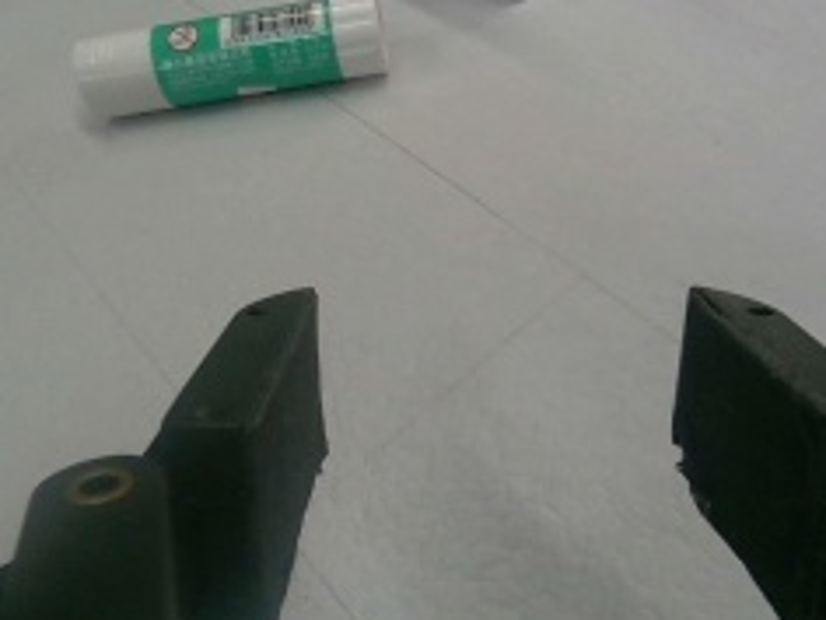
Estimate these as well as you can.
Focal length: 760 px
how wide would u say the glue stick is 0.024 meters
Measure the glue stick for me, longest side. 0.096 meters
